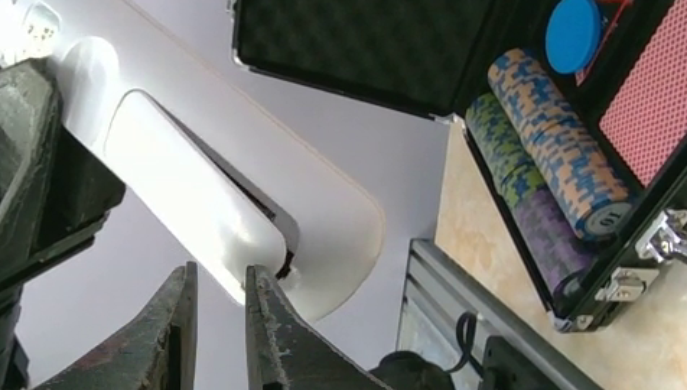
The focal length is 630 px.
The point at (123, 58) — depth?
0.158 m
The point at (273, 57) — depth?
0.552 m
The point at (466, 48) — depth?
0.524 m
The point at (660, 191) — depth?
0.336 m
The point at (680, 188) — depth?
0.329 m
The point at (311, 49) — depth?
0.543 m
